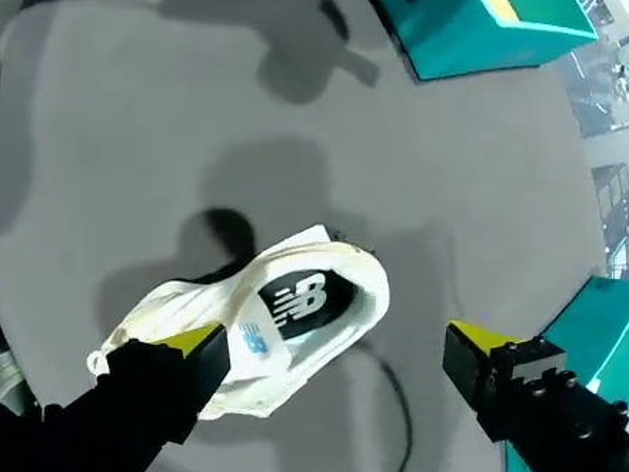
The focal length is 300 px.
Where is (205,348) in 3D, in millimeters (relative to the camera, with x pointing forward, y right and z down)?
(91, -36, 37)

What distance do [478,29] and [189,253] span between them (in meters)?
0.341

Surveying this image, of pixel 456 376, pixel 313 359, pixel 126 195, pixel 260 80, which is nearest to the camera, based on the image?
pixel 456 376

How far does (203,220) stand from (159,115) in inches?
4.65

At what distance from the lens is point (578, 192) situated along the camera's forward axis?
1.253 ft

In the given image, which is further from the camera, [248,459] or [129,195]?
[248,459]

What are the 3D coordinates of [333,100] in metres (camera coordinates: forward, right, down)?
(0.294, 0.019, -0.140)

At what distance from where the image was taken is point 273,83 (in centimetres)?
28.1

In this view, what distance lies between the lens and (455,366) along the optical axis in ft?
0.302

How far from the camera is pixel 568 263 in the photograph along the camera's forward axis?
377 millimetres

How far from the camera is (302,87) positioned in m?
0.287

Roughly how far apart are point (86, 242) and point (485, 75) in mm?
534

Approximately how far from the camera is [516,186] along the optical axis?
0.346 m

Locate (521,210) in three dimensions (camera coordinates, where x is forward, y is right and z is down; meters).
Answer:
(0.349, 0.284, -0.031)

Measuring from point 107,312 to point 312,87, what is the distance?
316 mm

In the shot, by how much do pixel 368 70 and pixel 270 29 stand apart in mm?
120

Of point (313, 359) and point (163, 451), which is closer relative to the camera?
point (313, 359)

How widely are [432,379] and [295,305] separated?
21.3cm

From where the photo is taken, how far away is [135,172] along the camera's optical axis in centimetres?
25.7

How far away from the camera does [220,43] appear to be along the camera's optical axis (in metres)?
0.267

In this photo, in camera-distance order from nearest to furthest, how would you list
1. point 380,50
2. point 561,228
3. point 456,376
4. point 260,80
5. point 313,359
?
point 456,376 < point 313,359 < point 260,80 < point 380,50 < point 561,228

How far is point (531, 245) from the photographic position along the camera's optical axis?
35.5 cm

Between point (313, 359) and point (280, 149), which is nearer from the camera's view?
point (313, 359)
